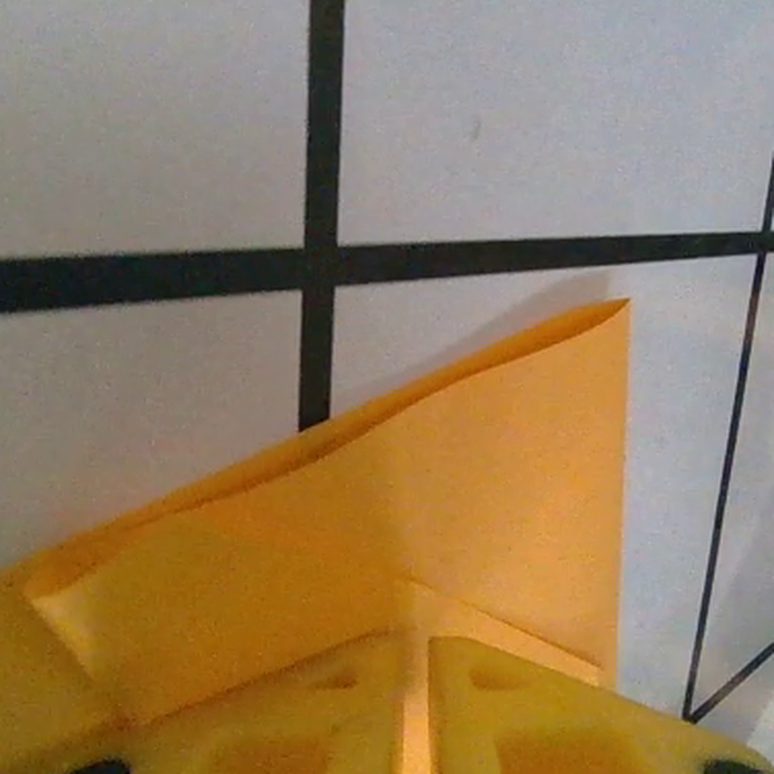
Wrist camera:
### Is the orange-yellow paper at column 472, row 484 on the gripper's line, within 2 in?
yes

